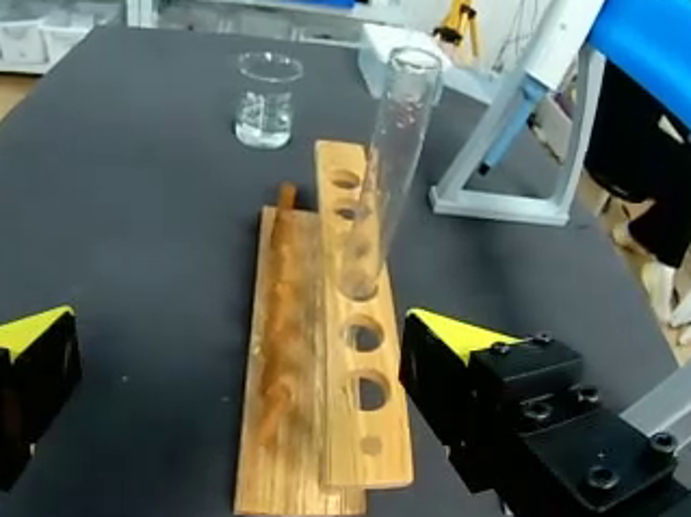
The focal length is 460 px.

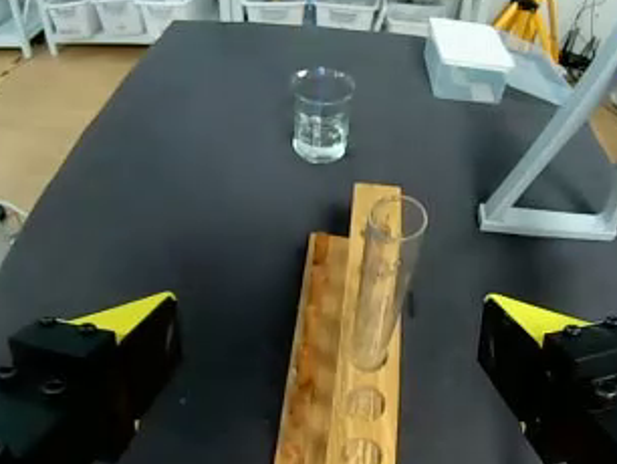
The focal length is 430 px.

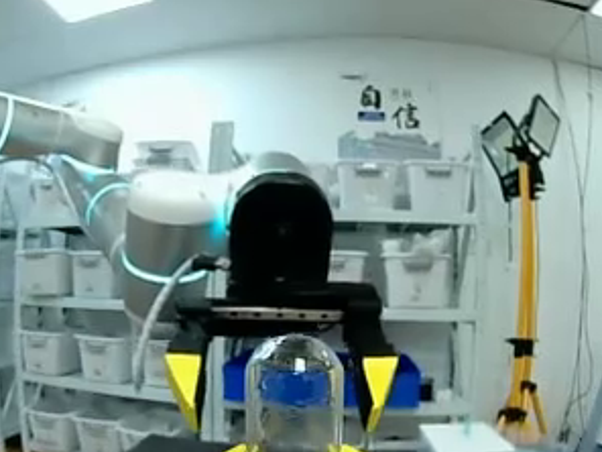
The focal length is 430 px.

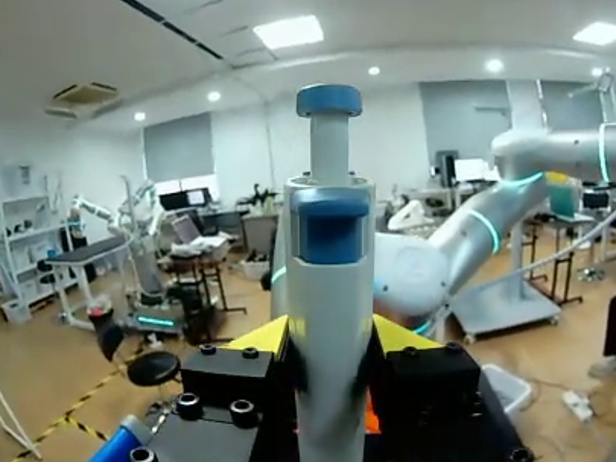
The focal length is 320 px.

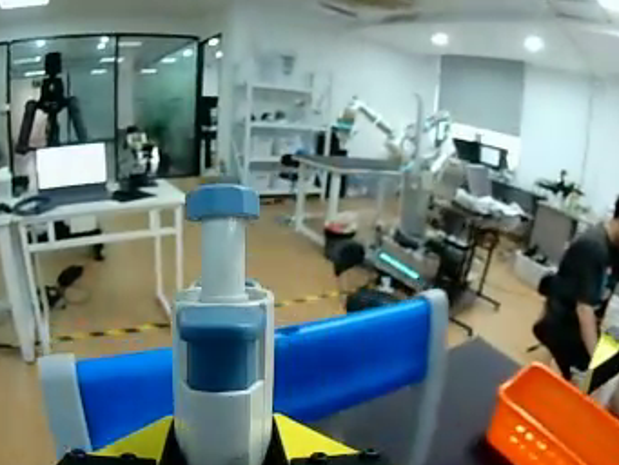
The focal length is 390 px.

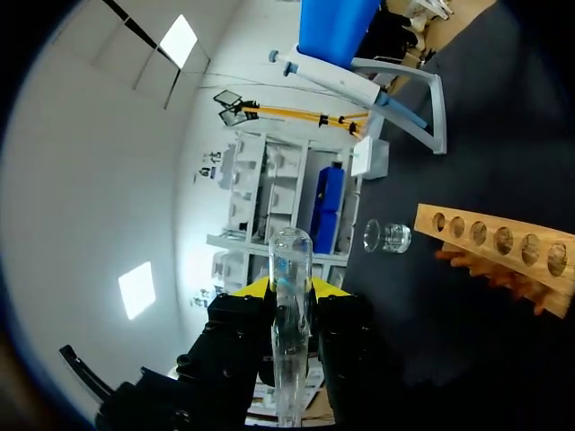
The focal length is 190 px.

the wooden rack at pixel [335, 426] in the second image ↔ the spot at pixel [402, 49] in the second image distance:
586 millimeters
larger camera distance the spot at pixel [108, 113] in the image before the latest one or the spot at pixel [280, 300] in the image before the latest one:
the spot at pixel [108, 113] in the image before the latest one
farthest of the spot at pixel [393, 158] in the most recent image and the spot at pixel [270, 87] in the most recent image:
the spot at pixel [270, 87] in the most recent image
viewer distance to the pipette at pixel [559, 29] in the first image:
272 millimeters
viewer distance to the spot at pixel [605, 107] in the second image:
1878 millimeters
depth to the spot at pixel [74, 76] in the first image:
479 millimeters
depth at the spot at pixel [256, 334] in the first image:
289 millimeters
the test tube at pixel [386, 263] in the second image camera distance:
155 millimeters
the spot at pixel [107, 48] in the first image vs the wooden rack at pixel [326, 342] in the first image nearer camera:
the wooden rack at pixel [326, 342] in the first image
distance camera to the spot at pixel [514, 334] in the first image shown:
348 millimeters
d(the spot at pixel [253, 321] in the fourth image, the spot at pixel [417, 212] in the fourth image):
1692 millimeters
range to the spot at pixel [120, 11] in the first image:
1736 millimeters
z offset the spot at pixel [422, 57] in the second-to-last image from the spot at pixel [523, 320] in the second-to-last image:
3217 millimeters
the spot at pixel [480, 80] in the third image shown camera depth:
2443 millimeters
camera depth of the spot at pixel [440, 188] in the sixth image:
246 millimeters
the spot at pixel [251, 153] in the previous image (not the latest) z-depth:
4566 millimeters
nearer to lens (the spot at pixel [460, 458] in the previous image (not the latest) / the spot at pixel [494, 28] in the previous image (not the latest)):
the spot at pixel [460, 458] in the previous image (not the latest)
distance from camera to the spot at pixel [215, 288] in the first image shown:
318 millimeters
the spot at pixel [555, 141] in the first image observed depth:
2270 millimeters
